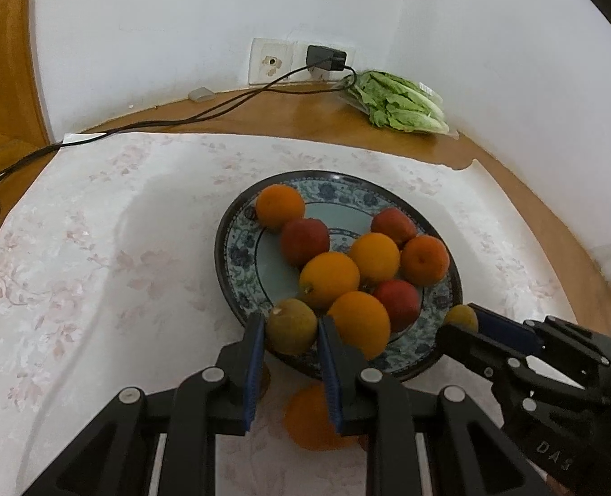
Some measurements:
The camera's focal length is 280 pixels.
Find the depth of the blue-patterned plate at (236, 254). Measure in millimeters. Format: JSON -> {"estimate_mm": 167}
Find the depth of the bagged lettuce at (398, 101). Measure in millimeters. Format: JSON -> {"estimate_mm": 399}
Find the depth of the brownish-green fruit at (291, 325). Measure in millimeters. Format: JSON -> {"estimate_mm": 113}
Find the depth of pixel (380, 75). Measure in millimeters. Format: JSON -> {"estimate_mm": 405}
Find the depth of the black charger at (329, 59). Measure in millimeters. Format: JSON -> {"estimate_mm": 390}
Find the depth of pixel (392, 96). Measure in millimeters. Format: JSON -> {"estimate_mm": 404}
